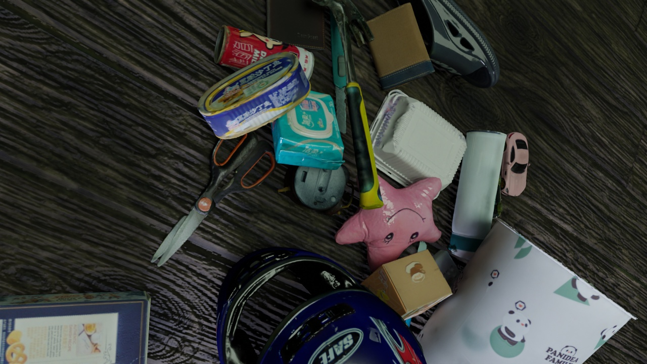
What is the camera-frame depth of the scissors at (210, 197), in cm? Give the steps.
Opposite edges: (150, 261), (273, 157)
Actual span across the line of sight ≈ 22.3 cm
Span in pixels = √((273 − 150)² + (261 − 157)²) = 161 px
Focal length ≈ 460 px
Depth = focal length × actual span / span in pixels = 460 × 22.3 / 161 = 63.7 cm
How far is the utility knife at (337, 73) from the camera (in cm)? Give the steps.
Opposite edges: (335, 19), (342, 133)
Actual span across the line of sight ≈ 18.0 cm
Span in pixels = √((342 − 335)² + (133 − 19)²) = 114 px
Depth = focal length × actual span / span in pixels = 460 × 18.0 / 114 = 72.6 cm
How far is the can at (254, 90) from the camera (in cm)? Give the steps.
Opposite edges: (204, 119), (304, 72)
Actual span across the line of sight ≈ 14.7 cm
Span in pixels = √((304 − 204)² + (119 − 72)²) = 110 px
Depth = focal length × actual span / span in pixels = 460 × 14.7 / 110 = 61.5 cm
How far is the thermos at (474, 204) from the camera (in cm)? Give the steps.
Opposite edges: (487, 131), (466, 261)
Actual span across the line of sight ≈ 23.0 cm
Span in pixels = √((487 − 466)² + (261 − 131)²) = 132 px
Depth = focal length × actual span / span in pixels = 460 × 23.0 / 132 = 80.2 cm
